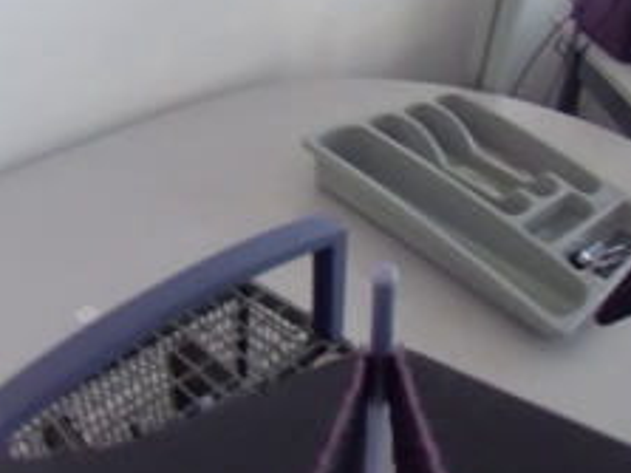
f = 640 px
(1) depth of the grey drawer tray near (473,205)
Measure in millimeters.
Solution: 666mm
(2) depth of the basket near (165,352)
Measure in millimeters.
Solution: 370mm
(3) depth of the surface at (159,236)
Measure in millimeters.
Solution: 640mm
(4) depth of the surface at (205,344)
Measure in millimeters.
Solution: 378mm
(5) depth of the surface at (564,43)
Measure in millimeters.
Solution: 1558mm
(6) depth of the surface at (185,63)
Measure in millimeters.
Solution: 860mm
(7) How much distance separates the camera from the surface at (338,267) (millimeters)?
Solution: 346mm
